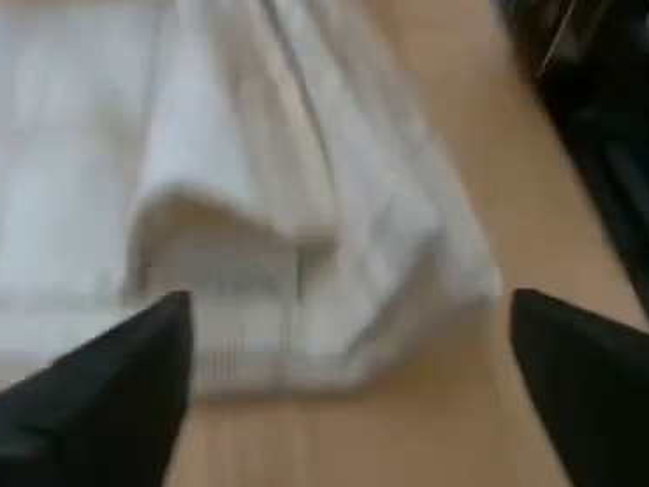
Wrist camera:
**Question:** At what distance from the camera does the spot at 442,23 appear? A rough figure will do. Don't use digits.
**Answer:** Twenty-five centimetres.

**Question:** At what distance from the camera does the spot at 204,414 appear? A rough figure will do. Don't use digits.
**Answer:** Fourteen centimetres.

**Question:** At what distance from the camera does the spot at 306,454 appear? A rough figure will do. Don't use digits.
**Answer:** Fourteen centimetres.

